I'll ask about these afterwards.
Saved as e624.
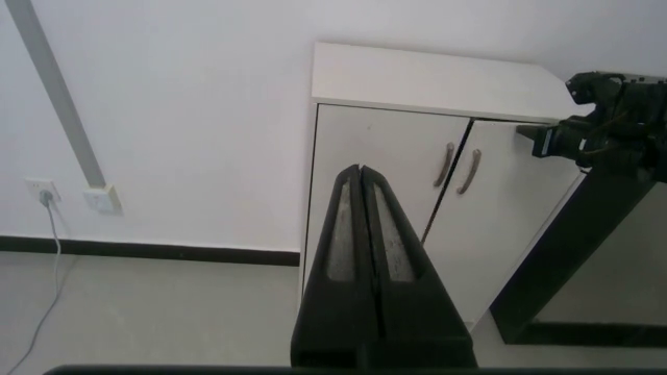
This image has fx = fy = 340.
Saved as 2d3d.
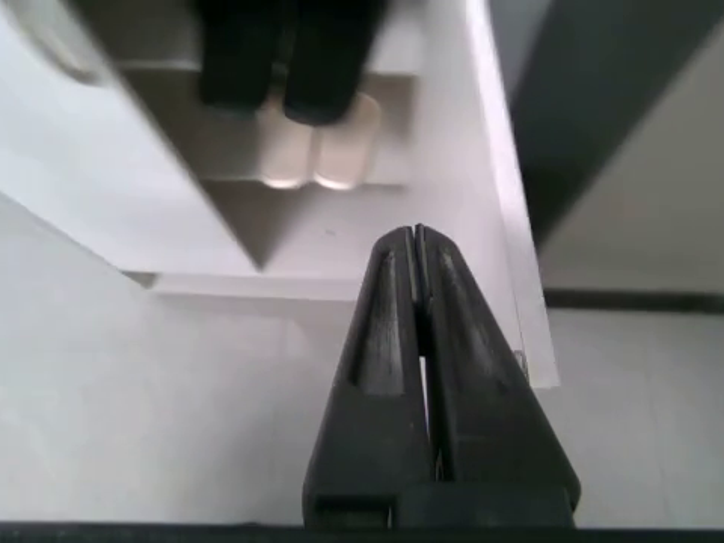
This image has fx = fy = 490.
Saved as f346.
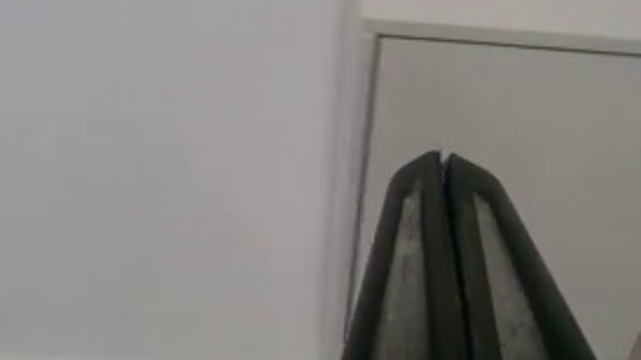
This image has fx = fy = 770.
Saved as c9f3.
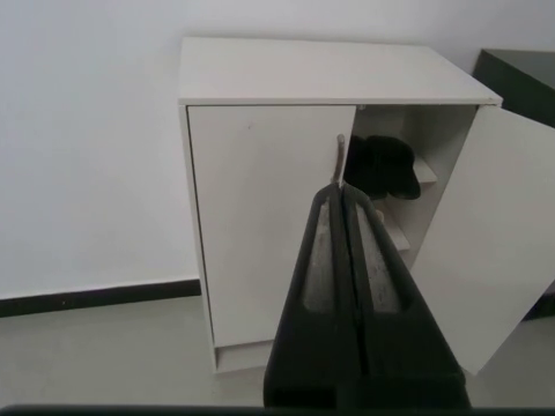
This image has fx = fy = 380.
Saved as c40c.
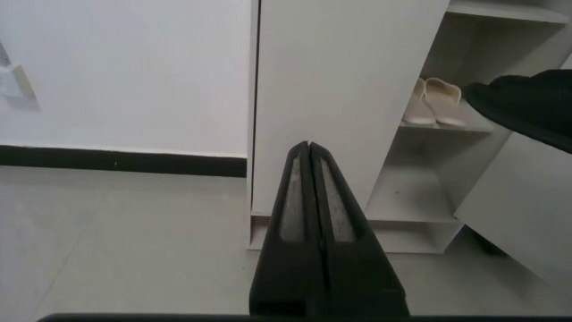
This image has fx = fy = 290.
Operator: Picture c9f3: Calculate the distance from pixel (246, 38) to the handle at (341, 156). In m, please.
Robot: 0.324 m.
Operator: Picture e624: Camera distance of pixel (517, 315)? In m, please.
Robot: 1.000 m.
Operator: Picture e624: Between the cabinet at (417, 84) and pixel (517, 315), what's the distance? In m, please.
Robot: 0.795 m.
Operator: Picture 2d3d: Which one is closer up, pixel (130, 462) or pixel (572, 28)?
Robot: Pixel (572, 28).
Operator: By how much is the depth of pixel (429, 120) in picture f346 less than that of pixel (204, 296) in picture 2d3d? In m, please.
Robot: 0.673 m.
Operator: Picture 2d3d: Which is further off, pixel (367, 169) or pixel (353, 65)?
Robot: Pixel (367, 169).
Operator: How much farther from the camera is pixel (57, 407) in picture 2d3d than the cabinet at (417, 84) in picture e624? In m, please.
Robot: 0.518 m.
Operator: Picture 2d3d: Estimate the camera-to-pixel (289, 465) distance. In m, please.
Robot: 1.061 m.
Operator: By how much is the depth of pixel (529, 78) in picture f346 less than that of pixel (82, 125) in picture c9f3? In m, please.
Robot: 0.346 m.
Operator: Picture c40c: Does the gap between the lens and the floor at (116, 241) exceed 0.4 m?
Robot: Yes.
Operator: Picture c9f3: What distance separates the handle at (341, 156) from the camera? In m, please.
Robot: 0.601 m.
